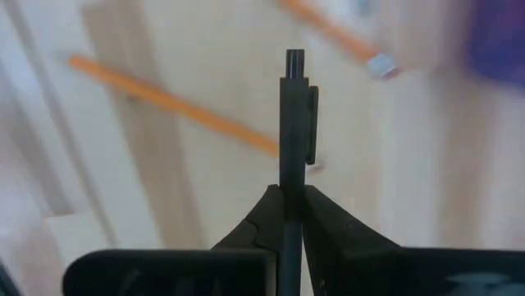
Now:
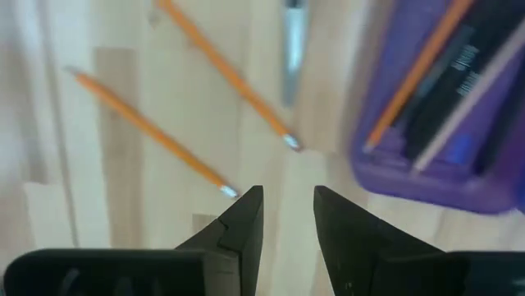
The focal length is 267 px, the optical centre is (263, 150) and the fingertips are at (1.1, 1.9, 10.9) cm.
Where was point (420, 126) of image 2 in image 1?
out of view
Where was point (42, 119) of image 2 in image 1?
[44, 134]
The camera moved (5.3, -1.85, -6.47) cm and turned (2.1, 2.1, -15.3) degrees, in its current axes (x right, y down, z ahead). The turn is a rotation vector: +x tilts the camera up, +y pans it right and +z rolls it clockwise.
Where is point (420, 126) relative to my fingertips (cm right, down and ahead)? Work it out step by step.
Same point in image 1: out of view, so can't triangulate
Depth by eye ~ 22.0 cm
Right of the camera ~ 13.1 cm
Down from the camera ~ -2.0 cm
From the fingertips = (right, down, depth) - fingertips = (13.1, -2.0, 22.0) - (1.1, 1.9, 10.9) = (12.0, -3.9, 11.1) cm
Between the fingers? no
